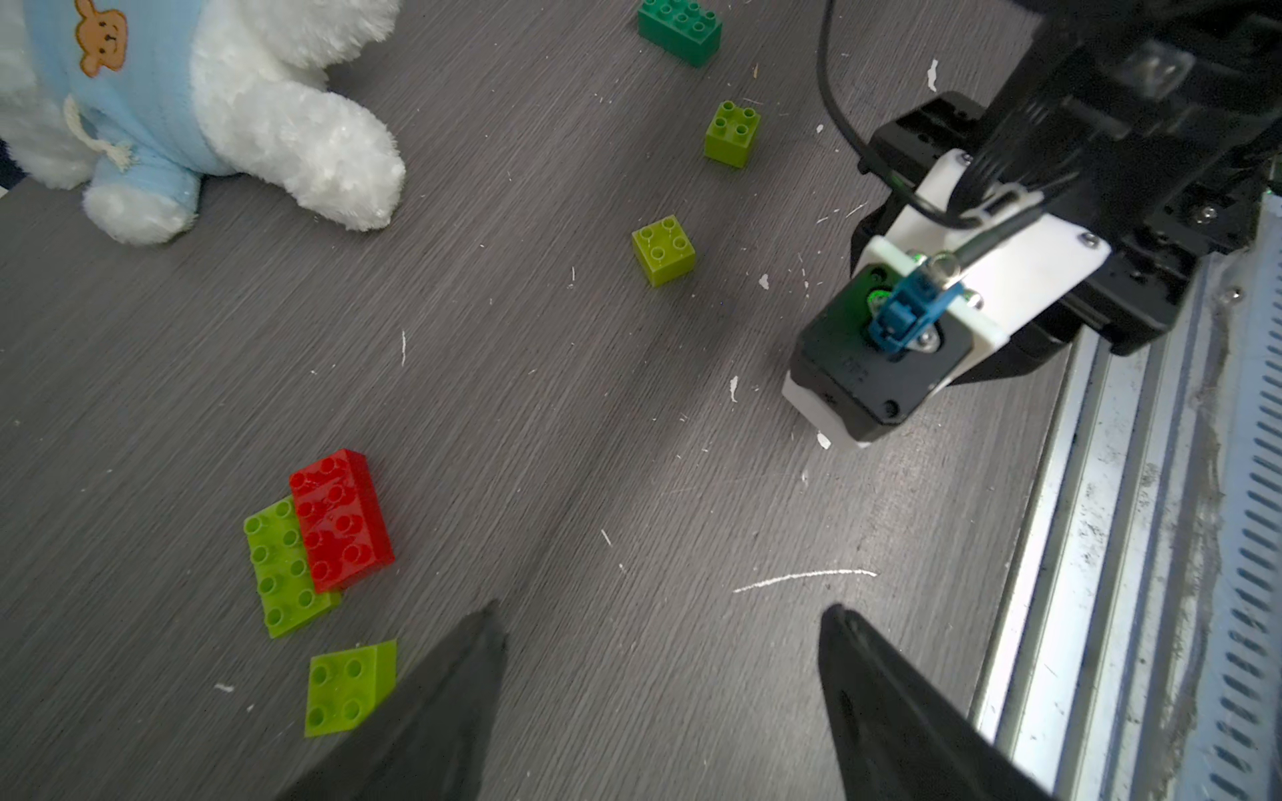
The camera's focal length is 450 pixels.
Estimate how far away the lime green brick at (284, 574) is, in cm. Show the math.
Actual size ≈ 6.3 cm
Opposite edges: (253, 516), (309, 620)
Size in the image = sqrt((309 - 253)^2 + (620 - 516)^2) = 118 px
Distance = focal length * actual size / size in the image = 450 * 6.3 / 118 = 24.0 cm
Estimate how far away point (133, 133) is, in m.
0.28
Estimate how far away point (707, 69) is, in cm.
36.7
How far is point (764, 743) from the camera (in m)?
0.22
